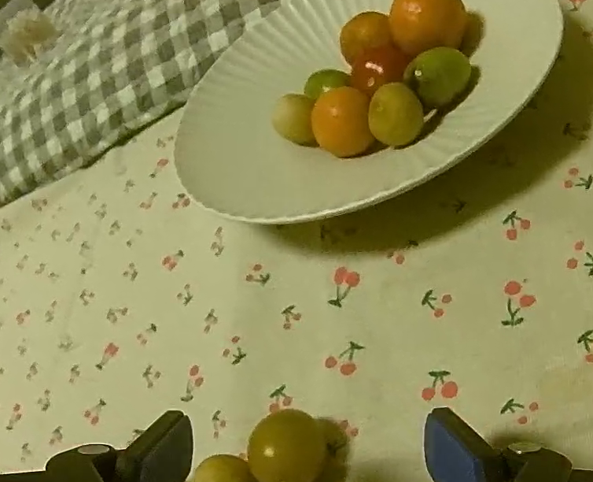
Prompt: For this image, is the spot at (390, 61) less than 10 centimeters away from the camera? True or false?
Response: False

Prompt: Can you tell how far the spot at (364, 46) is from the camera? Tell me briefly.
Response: The spot at (364, 46) is at a depth of 29.6 centimeters.

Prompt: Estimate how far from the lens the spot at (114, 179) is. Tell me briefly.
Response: The spot at (114, 179) appears at a camera distance of 44.4 centimeters.

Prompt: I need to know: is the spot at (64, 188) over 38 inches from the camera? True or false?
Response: False

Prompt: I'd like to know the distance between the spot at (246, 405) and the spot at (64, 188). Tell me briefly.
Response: The straight-line distance between the spot at (246, 405) and the spot at (64, 188) is 32.7 centimeters.

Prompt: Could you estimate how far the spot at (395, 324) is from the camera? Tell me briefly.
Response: The range from the camera to the spot at (395, 324) is 22.2 centimeters.

